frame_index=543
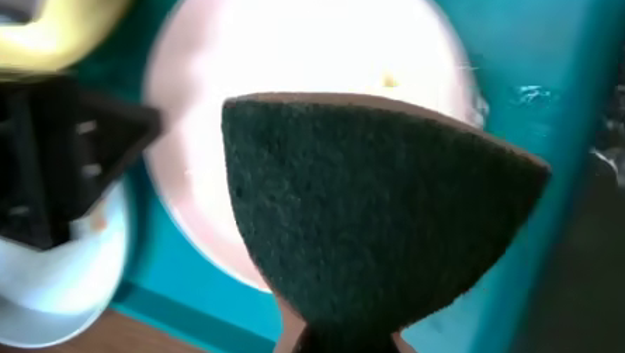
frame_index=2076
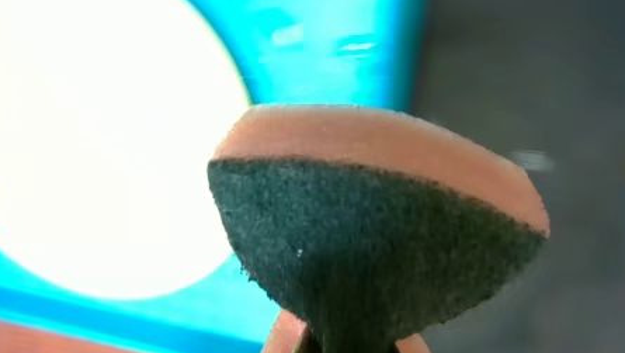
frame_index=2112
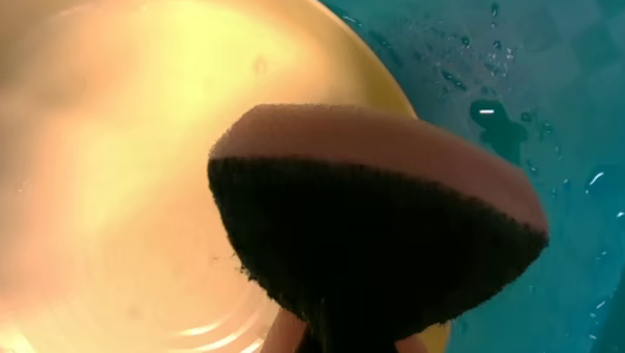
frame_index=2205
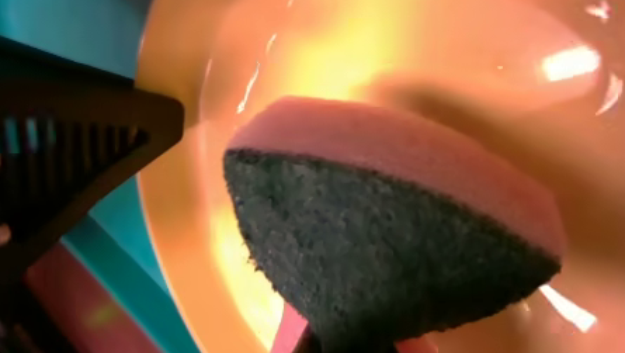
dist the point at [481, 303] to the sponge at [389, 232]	2.0 cm
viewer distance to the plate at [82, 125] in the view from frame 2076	25.7 cm
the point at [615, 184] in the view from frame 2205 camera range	9.0 cm
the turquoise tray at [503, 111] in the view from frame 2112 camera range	13.8 cm
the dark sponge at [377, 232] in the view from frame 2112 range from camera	6.7 cm
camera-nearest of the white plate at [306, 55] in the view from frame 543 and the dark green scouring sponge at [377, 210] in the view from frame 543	the dark green scouring sponge
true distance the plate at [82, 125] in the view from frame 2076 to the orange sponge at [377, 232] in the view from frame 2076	23.6 cm
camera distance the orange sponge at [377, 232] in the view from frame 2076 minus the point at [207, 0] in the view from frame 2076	-15.5 cm
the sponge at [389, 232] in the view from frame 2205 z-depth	7.0 cm
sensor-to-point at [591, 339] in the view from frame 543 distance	22.5 cm
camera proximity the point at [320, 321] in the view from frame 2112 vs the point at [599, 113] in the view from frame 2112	the point at [320, 321] in the view from frame 2112
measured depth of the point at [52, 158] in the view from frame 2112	16.0 cm
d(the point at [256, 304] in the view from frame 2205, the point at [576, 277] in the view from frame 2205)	11.8 cm
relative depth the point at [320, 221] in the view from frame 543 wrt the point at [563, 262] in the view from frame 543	-14.7 cm
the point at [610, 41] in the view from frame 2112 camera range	13.1 cm
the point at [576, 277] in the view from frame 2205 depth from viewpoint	10.0 cm
